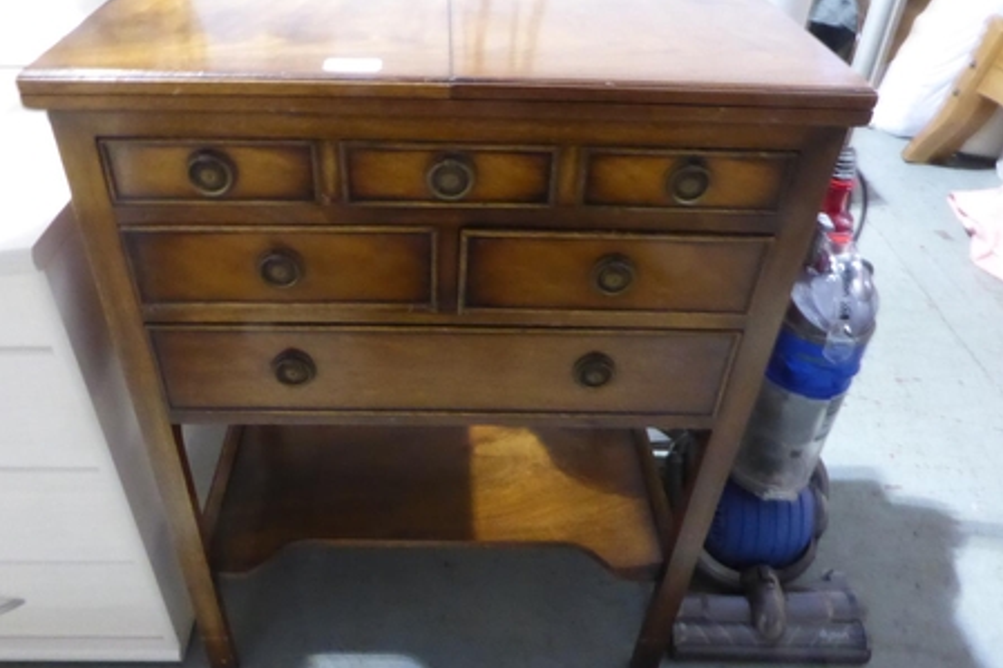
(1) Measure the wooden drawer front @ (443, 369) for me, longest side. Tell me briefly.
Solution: 51.8 centimeters.
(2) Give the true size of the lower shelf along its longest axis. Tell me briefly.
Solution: around 51.9 centimeters
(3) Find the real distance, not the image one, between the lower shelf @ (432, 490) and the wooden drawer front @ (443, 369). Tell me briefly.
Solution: 33.1 centimeters or so.
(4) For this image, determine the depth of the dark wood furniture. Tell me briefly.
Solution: About 88.6 centimeters from the camera.
